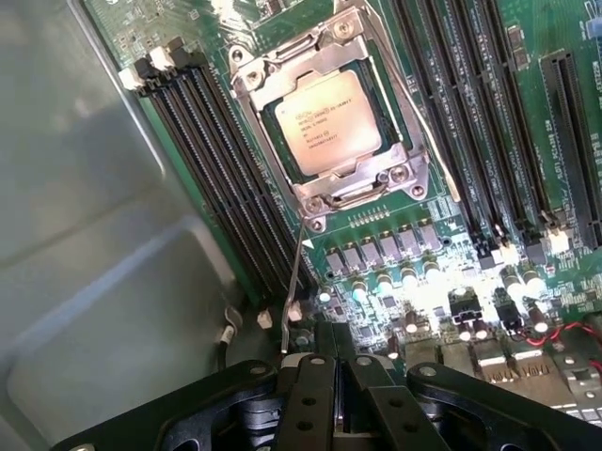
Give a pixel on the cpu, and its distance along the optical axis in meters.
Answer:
(329, 123), 0.172 meters

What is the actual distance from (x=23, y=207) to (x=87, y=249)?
0.027 meters

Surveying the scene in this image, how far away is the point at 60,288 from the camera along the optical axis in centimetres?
13.2

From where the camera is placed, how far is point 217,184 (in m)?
0.202

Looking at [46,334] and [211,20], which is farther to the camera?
[211,20]

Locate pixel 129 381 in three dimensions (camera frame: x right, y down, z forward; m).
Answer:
(-0.069, 0.061, 0.149)

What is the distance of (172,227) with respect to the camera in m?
0.198

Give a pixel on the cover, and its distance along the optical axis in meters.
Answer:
[281,70], 0.169 meters

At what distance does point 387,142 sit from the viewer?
17.2 cm

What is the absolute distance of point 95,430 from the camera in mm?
76

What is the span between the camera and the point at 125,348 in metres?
0.152

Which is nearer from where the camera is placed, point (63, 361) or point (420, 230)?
point (63, 361)

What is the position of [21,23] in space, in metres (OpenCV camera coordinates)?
(-0.115, -0.085, 0.151)

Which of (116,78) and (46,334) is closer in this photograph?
(46,334)

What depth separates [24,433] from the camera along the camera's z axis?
0.363 ft

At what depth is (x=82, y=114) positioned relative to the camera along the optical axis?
0.165m

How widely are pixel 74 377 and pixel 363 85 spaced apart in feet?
0.534

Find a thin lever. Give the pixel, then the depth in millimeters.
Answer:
[293, 281], 206 millimeters

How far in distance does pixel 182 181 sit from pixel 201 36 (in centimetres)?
7.6

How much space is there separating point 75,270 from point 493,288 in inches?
7.79
